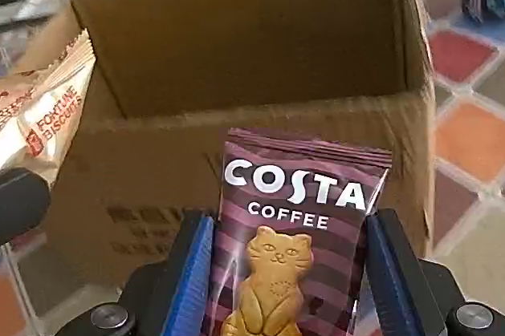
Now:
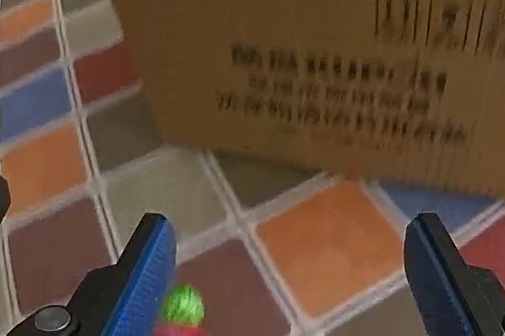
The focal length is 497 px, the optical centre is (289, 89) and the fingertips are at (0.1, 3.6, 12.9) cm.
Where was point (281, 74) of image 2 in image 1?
[155, 225]
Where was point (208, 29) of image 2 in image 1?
[87, 195]
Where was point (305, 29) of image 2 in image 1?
[165, 188]
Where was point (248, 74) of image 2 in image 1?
[128, 228]
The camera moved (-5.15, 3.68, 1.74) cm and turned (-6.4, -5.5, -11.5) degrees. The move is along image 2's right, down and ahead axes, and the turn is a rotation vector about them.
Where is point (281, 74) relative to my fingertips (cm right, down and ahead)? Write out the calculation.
In image 1: (155, 225)
Lens distortion: too large to triangulate
Depth ≈ 23.7 cm
Right of the camera = (x − centre x) × depth / focal length = (281 − 289) × 23.7 / 497 = -0.4 cm
Down from the camera = (y − centre y) × depth / focal length = (74 − 89) × 23.7 / 497 = -0.7 cm
From the fingertips = (right, down, depth) − fingertips = (-0.4, -0.7, 23.7) − (0.1, 3.6, 12.9) = (-0.5, -4.3, 10.8) cm
Between the fingers? no
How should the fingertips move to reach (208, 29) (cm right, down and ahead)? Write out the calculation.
In image 1: (87, 195)
Lens distortion: too large to triangulate
Depth ≈ 23.1 cm
Right of the camera = (x − centre x) × depth / focal length = (208 − 289) × 23.1 / 497 = -3.8 cm
Down from the camera = (y − centre y) × depth / focal length = (29 − 89) × 23.1 / 497 = -2.8 cm
From the fingertips = (right, down, depth) − fingertips = (-3.8, -2.8, 23.1) − (0.1, 3.6, 12.9) = (-3.9, -6.4, 10.2) cm
Between the fingers? no
